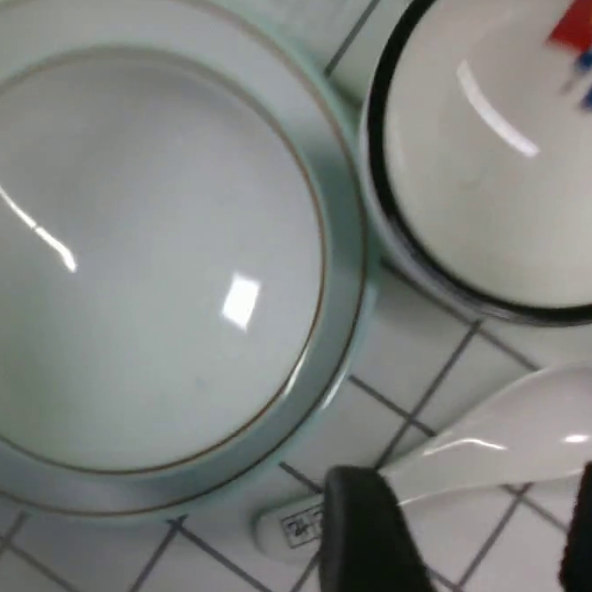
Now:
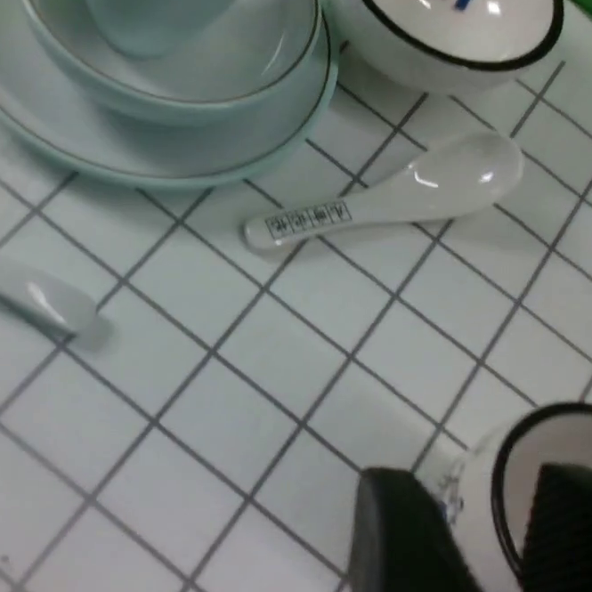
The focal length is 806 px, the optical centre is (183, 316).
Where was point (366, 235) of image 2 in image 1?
[430, 502]
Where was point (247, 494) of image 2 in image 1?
out of view
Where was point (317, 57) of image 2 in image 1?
[342, 280]
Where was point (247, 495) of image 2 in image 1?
out of view
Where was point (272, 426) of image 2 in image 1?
out of view
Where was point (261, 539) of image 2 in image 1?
out of view
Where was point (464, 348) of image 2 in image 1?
out of view
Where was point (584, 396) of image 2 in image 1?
out of view
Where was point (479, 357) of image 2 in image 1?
out of view
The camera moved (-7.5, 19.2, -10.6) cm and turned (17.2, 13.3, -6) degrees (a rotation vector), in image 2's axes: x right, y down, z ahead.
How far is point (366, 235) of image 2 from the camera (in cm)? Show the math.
In image 1: (430, 502)
Lens distortion: small
With the camera's turn undone = (430, 502) rotated by (-17.2, -13.3, 6) degrees = (217, 789)
Parallax in y = 789 - 235 = 554 px
Pixels from centre = 789 - 316 = 473 px
Depth = (focal length × move down - pixels from centre × move ahead) / parallax = (806 × 19.2 - 473 × (-10.6)) / 554 = (15475.2 - (-5013.8)) / 554 = 20489 / 554 = 37.0 cm
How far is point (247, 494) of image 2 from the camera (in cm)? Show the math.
In image 1: out of view, so can't triangulate
Depth ≈ 31.3 cm
